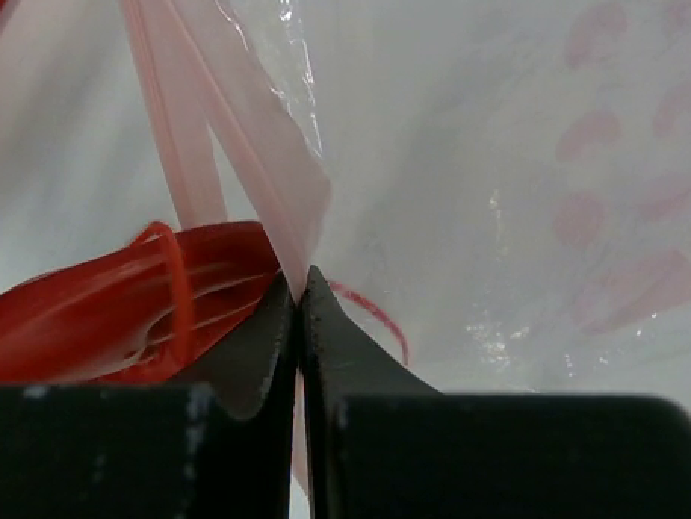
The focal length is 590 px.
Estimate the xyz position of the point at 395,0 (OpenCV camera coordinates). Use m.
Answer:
(0.030, -0.157, 0.351)

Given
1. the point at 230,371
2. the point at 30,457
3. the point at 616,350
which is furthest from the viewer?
the point at 616,350

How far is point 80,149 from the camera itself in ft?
1.327

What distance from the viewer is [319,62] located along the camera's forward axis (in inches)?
13.93

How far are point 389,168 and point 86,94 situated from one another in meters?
0.234

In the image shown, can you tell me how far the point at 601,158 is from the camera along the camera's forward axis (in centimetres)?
32.2

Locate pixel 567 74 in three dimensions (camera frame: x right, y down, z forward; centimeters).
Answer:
(12.1, -10.2, 32.8)

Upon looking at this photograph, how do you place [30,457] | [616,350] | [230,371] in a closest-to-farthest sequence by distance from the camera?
[30,457], [230,371], [616,350]

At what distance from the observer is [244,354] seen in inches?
3.70

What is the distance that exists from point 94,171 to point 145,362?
0.294 m

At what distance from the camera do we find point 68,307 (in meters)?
0.132

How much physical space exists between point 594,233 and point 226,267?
235 mm

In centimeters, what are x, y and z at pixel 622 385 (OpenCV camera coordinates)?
(14.2, 6.4, 31.7)

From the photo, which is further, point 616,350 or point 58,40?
point 58,40

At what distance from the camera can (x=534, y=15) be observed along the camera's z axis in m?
0.336

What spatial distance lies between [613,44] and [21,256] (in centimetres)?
39.8

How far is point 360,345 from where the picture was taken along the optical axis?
99 mm

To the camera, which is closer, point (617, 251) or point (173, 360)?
point (173, 360)

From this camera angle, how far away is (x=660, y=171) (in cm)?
31.8

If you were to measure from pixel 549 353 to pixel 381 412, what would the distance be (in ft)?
1.016

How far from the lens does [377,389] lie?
8.1cm

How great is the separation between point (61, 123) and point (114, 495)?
442 mm

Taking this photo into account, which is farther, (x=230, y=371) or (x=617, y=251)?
(x=617, y=251)
